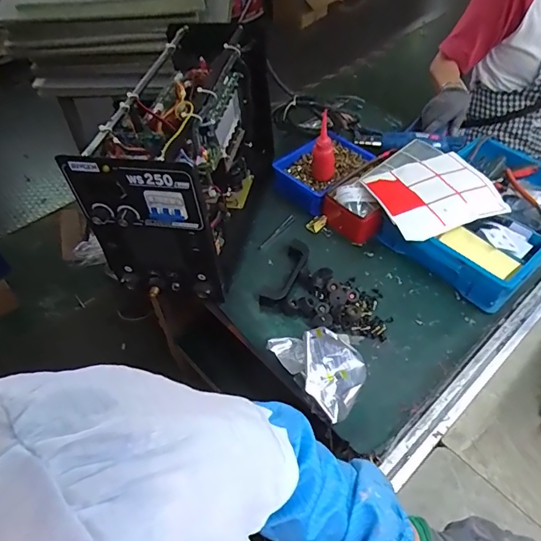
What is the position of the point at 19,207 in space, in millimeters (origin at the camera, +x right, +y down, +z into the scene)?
(-1245, -311, 2185)

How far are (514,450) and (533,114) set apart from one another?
1.026 meters

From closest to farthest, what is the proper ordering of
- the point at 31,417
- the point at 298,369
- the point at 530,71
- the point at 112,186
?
1. the point at 31,417
2. the point at 112,186
3. the point at 298,369
4. the point at 530,71

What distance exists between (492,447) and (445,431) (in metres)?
0.068

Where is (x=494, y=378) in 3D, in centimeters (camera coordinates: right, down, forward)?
(37.6, 18.1, 73.9)

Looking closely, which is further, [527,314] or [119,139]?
[527,314]

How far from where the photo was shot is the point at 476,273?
2.559ft

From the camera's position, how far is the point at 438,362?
73.7cm

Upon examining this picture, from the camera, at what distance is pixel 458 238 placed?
32.35 inches

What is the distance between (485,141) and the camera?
3.223 ft

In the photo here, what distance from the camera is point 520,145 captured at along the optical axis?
1.311 m

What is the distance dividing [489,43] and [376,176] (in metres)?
0.598

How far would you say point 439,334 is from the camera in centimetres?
77.1

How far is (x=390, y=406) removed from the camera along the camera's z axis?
67.3cm

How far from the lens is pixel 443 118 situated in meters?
1.078

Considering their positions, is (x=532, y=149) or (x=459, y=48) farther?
(x=532, y=149)

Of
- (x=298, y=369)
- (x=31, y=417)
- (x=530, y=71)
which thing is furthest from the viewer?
(x=530, y=71)

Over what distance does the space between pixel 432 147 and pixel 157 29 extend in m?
0.818

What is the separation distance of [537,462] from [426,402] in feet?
0.557

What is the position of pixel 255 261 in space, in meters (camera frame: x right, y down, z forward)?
(-0.030, -0.018, 0.895)

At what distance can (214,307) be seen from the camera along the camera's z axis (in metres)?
0.796

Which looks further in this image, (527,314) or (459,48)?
(459,48)

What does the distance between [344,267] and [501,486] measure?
432mm
